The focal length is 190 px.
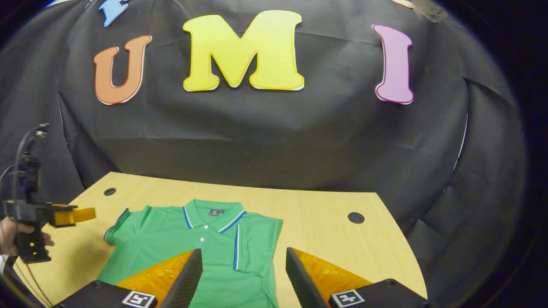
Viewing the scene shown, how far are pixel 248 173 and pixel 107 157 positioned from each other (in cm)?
55.8

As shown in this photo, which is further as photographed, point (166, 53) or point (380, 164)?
point (380, 164)

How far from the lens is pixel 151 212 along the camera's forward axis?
0.417 metres

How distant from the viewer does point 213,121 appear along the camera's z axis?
52.2cm

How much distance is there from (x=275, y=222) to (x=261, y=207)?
79 millimetres

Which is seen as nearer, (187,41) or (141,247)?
(141,247)

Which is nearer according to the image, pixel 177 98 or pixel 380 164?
pixel 177 98

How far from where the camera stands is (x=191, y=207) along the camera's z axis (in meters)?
0.464

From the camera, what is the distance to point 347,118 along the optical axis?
508 mm

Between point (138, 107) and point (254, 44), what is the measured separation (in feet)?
1.417

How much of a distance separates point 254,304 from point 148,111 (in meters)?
0.661

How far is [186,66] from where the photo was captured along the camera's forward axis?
1.513 feet

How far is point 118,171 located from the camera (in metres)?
0.579

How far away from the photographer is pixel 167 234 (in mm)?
358

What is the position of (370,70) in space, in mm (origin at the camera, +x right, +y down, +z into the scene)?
(289, -274, 443)

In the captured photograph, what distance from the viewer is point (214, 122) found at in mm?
523

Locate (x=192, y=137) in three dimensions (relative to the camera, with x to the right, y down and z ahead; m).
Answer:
(-0.247, -0.060, 0.540)
